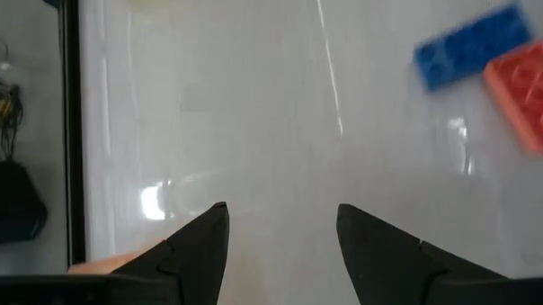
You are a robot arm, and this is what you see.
Splitting the photo down the middle, which half would be safe to throw away if the red-orange block at (517, 93) is needed, left or right?
a) left
b) right
=> a
Is the statement 'the blue block at (468, 47) is to the right of the gripper, as the camera sees it' true or false?
a) false
b) true
=> b
If you covered the right half of this photo with your hand, would most of the blue block at (468, 47) still be visible?
a) yes
b) no
=> b
